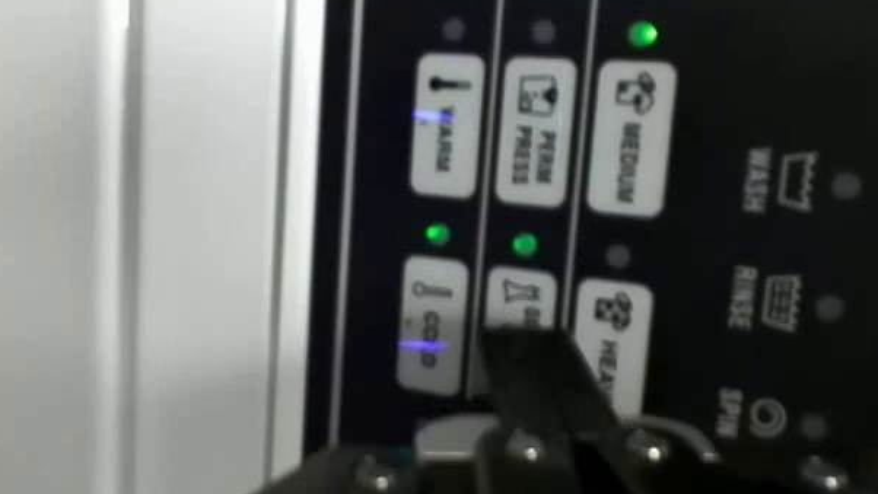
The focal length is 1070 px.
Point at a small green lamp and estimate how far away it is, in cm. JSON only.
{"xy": [525, 244], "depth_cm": 18.9}
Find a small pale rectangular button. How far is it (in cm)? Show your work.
Pixel: (538, 133)
Opposite edges: (530, 206), (541, 58)
Apparent size = √((541 - 530)² + (206 - 58)²) = 148 px
Real size ≈ 2.6 cm
Distance from the camera = focal length · real size / apparent size = 1070 · 2.6 / 148 = 18.8 cm
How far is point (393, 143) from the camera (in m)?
0.20
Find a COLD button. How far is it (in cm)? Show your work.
Pixel: (430, 325)
Opposite edges: (428, 394), (439, 259)
Apparent size = √((439 - 428)² + (394 - 259)²) = 135 px
Real size ≈ 2.5 cm
Distance from the camera = focal length · real size / apparent size = 1070 · 2.5 / 135 = 19.8 cm
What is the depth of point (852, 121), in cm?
16.1
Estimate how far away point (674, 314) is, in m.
0.18
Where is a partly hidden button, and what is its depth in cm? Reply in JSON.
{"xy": [624, 334], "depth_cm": 18.1}
